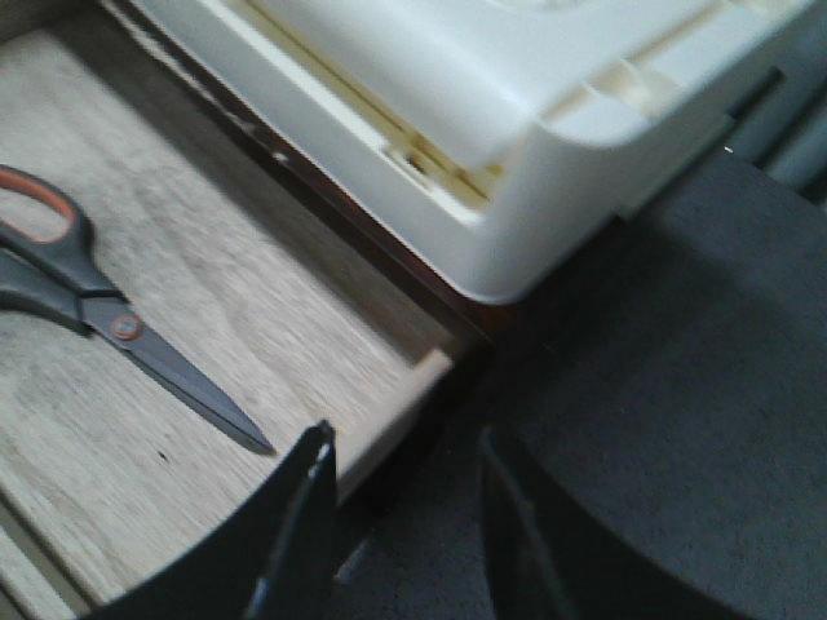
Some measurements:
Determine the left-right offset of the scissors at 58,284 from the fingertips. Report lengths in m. left: 0.148 m
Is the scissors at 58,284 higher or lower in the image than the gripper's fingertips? higher
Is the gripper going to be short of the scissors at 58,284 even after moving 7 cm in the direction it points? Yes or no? yes
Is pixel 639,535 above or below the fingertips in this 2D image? below
